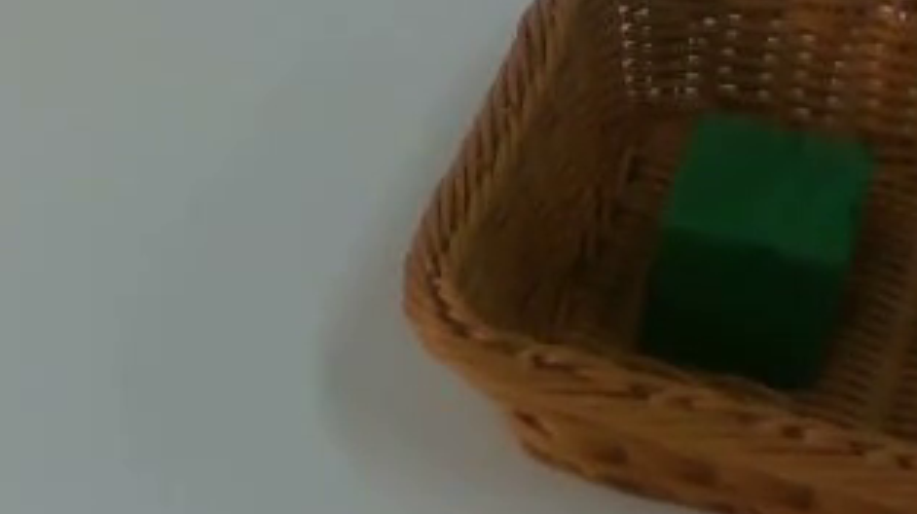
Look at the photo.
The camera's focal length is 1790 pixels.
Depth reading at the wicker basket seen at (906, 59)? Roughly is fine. roughly 53 centimetres
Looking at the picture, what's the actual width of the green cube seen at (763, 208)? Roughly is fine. roughly 5 centimetres
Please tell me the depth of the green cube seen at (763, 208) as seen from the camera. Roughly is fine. roughly 47 centimetres
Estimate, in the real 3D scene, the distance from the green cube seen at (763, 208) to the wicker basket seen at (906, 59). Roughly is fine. roughly 10 centimetres
